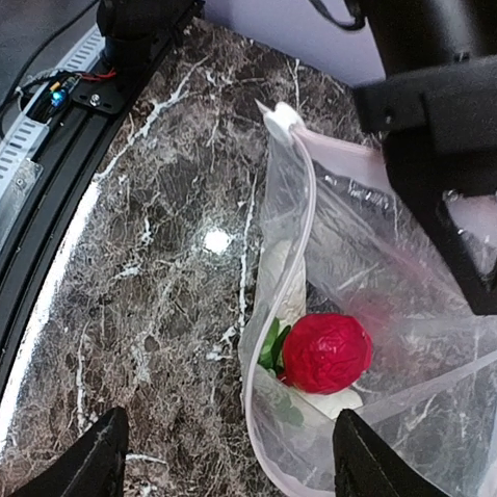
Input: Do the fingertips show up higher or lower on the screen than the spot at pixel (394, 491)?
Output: higher
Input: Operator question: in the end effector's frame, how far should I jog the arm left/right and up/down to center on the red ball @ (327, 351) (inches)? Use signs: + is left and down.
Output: -3.0, 4.2
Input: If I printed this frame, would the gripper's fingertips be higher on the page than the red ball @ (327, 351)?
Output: no
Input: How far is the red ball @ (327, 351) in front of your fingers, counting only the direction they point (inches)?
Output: 5.9
